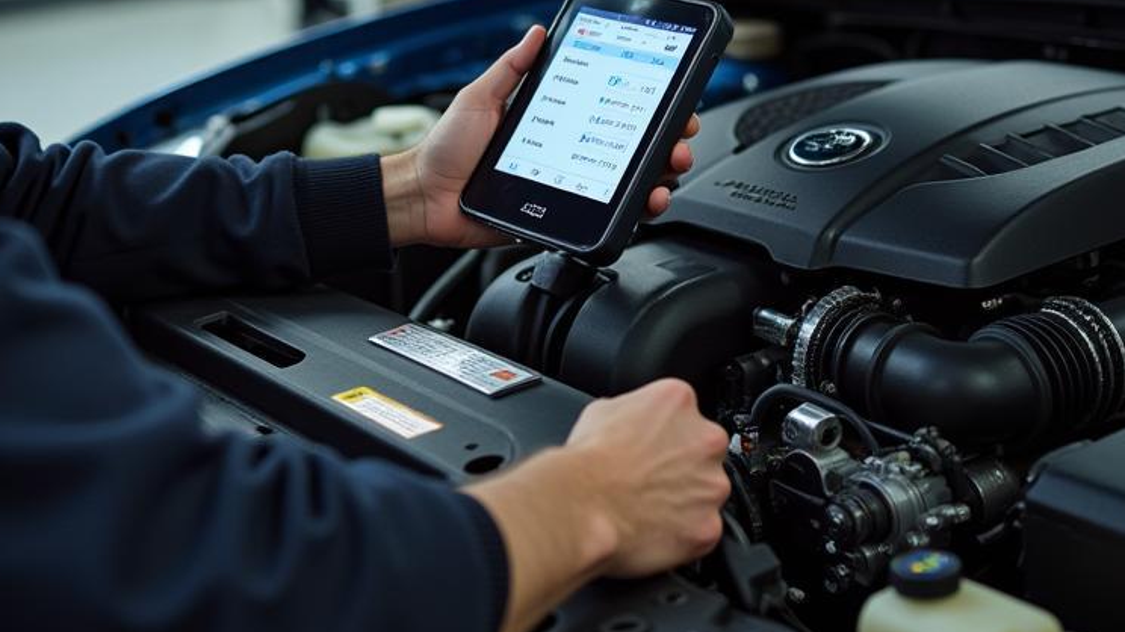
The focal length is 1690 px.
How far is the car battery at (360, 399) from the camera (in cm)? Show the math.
Edge pixels: (153, 307), (527, 457)
True size ≈ 31.6 cm
Size in the image = sqrt((527 - 153)^2 + (457 - 307)^2) = 403 px
Depth = focal length * true size / size in the image = 1690 * 31.6 / 403 = 132.5 cm
